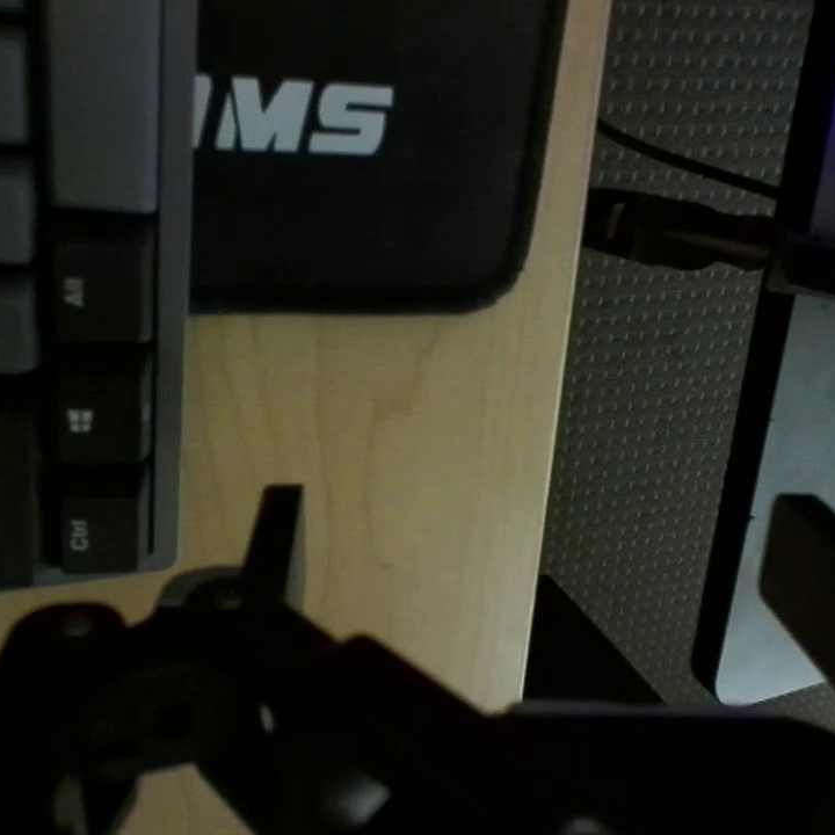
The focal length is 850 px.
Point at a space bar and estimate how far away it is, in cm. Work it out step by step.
Location: (103, 36)
Opposite edges: (48, 106), (159, 106)
Size in the image = 159 - 48 = 111 px
Physical size ≈ 1.7 cm
Distance from the camera = focal length · physical size / size in the image = 850 · 1.7 / 111 = 13.0 cm
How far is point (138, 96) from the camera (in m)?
0.14
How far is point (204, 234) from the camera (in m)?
0.17
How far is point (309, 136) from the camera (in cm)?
17.2
